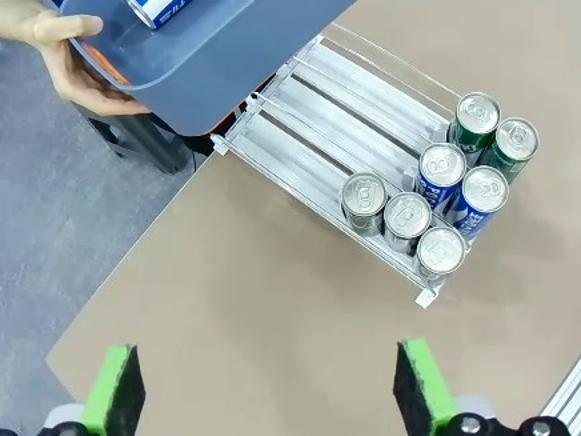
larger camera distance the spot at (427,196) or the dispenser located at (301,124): dispenser located at (301,124)
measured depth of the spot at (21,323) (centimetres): 164.1
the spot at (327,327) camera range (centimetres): 61.9
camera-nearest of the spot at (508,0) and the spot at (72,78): spot at (72,78)
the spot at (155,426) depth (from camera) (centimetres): 62.2
